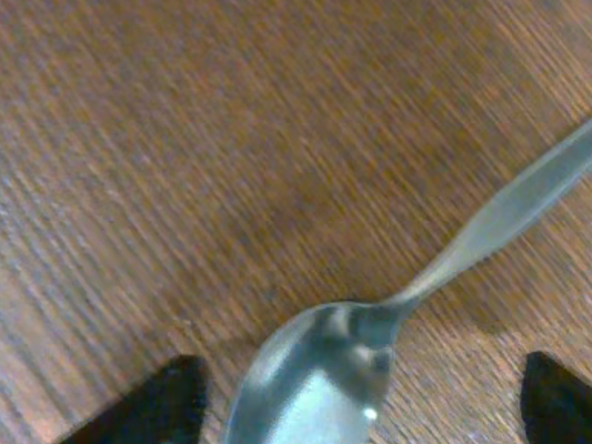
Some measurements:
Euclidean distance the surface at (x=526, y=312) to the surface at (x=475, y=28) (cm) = 6.4
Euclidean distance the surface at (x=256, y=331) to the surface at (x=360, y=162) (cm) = 4.1
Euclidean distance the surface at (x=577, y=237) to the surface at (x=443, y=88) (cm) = 4.5
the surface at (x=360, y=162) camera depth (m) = 0.105
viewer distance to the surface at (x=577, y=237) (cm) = 10.5
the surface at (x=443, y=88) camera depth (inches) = 4.1
